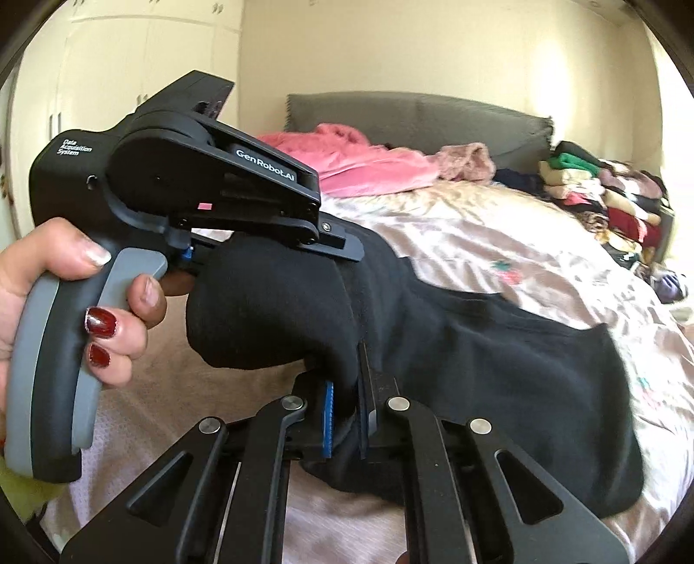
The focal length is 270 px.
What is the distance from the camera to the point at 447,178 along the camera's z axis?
4.381ft

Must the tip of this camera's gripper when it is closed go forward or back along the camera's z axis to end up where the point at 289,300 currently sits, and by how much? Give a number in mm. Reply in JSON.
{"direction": "back", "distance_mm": 31}

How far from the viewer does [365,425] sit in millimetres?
71

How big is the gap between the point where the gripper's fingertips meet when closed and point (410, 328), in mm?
115

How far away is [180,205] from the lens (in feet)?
0.307

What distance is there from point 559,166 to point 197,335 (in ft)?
6.323

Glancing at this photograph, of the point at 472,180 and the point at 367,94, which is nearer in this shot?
the point at 472,180

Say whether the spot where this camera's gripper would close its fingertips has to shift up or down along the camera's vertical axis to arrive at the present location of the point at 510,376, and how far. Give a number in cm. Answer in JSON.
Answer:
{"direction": "down", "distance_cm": 3.6}

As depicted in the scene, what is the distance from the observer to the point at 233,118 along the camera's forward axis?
7.340 feet

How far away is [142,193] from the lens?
7.7 cm

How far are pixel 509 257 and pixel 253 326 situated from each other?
1.434ft

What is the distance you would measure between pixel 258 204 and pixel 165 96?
7.6cm

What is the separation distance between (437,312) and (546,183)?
5.875ft

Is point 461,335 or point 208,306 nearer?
point 208,306

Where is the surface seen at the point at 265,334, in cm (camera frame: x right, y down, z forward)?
(-3.0, 1.9, 9.6)

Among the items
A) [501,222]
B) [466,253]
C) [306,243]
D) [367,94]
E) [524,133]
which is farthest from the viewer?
[367,94]

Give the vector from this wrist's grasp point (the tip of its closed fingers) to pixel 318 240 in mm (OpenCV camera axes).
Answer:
(-15, -59, 5)

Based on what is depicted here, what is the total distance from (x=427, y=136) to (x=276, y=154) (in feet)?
6.460

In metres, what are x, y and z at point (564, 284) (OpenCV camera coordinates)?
(0.333, -0.001, 0.303)

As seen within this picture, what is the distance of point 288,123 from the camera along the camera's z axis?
6.483ft

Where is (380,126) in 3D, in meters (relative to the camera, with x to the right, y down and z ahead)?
(0.269, -1.200, 1.748)

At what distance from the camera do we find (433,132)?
1625mm

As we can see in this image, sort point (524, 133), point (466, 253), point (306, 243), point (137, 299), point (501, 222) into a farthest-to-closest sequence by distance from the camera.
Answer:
point (524, 133) > point (501, 222) > point (466, 253) > point (306, 243) > point (137, 299)

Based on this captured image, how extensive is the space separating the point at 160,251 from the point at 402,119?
2.059m

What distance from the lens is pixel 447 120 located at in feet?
5.115

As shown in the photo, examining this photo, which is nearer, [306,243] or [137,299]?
[137,299]

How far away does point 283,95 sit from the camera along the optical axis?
2026 mm
